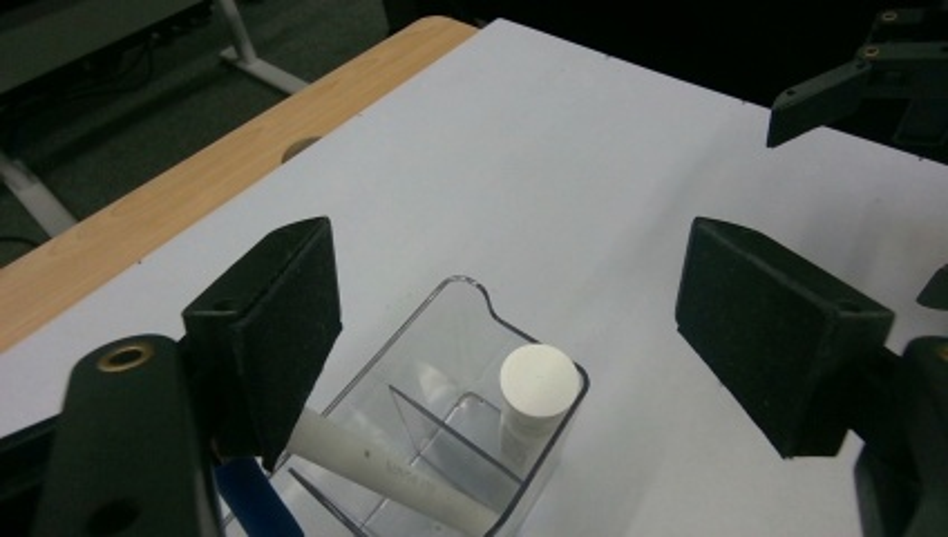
Side to side, the width of the small white plastic tube located at 542,383 is about 2.2 cm.
